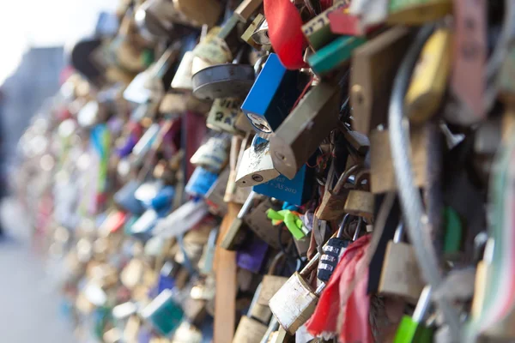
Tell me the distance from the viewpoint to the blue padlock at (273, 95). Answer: The blue padlock at (273, 95) sits about 524 mm away.
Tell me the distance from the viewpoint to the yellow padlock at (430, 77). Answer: The yellow padlock at (430, 77) sits about 400 mm away.
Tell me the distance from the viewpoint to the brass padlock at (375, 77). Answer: The brass padlock at (375, 77) sits about 427 mm away.
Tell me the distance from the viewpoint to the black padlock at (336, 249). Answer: The black padlock at (336, 249) sits about 520 mm away.
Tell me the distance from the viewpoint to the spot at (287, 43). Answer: The spot at (287, 43) sits about 510 mm away.
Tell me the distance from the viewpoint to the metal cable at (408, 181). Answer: The metal cable at (408, 181) sits about 409 mm away.
